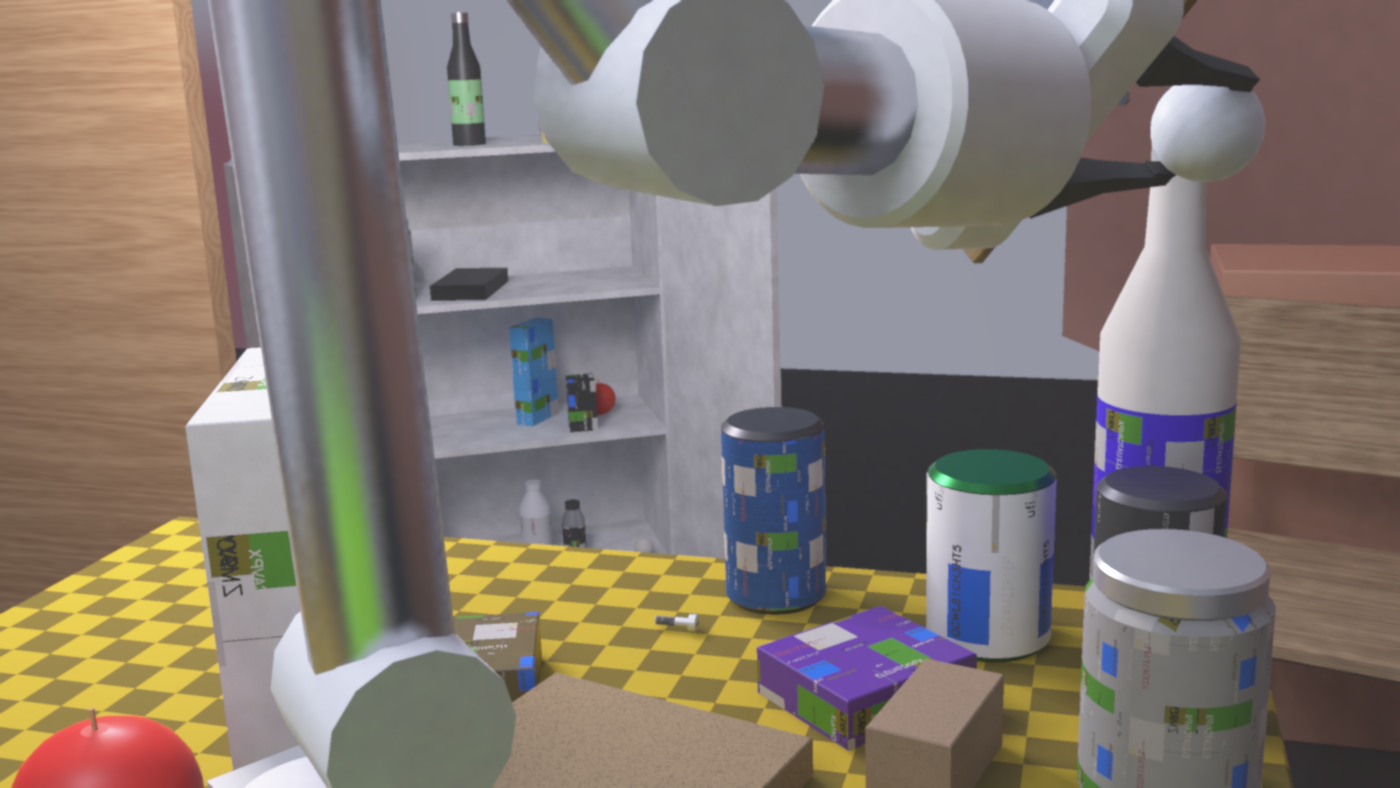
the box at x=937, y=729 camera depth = 648 mm
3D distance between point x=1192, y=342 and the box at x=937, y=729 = 262 mm
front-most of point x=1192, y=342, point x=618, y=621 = Point x=1192, y=342
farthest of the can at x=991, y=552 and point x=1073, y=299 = Point x=1073, y=299
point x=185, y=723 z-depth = 765 mm
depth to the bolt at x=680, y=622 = 855 mm
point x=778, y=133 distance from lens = 332 mm
